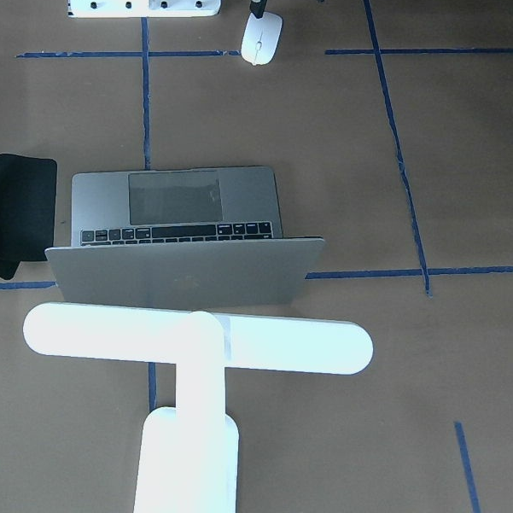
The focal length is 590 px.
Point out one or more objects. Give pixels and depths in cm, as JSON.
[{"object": "white desk lamp", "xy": [189, 455], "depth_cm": 42.1}]
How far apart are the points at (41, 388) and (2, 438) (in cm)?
7.4
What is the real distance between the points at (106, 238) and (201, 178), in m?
0.17
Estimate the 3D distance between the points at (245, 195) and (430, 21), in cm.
50.2
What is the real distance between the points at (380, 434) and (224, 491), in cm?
42.4
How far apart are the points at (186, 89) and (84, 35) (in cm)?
20.6
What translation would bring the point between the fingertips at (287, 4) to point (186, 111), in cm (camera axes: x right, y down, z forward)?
-12.7, 9.7, 21.8
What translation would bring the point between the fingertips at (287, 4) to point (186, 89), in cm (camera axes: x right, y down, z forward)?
-12.7, 5.8, 23.3
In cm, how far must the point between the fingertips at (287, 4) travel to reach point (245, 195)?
27.9
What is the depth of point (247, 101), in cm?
96.7
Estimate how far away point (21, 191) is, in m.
0.88
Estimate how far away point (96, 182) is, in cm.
88.6
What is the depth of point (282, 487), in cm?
73.2
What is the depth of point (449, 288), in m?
0.85
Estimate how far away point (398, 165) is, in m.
0.93
